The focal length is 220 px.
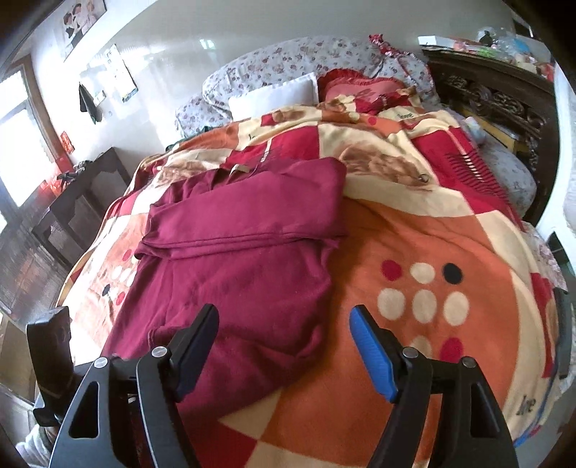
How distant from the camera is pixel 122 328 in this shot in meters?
0.274

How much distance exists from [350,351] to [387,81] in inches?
36.94

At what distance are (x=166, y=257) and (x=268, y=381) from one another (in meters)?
0.269

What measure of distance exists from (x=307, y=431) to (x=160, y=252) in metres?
0.347

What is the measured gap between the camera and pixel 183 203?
0.383m

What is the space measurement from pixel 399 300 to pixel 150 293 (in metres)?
0.355

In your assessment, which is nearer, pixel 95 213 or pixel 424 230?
pixel 424 230

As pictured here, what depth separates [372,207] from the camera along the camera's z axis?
28.3 centimetres

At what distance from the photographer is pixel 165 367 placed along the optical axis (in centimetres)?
6.4

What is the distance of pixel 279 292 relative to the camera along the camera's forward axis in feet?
0.790

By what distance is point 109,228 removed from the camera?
541mm

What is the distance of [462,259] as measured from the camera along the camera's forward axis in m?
0.212

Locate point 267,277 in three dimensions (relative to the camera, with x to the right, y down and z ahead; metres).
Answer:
(-0.020, 0.033, 0.256)

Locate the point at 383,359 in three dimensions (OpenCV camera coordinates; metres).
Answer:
(0.038, 0.042, 0.071)

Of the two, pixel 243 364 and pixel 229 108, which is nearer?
pixel 243 364

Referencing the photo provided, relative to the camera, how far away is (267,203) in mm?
297

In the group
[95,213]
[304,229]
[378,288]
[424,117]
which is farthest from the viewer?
[95,213]

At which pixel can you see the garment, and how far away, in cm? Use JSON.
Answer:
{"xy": [245, 245], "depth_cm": 28.6}
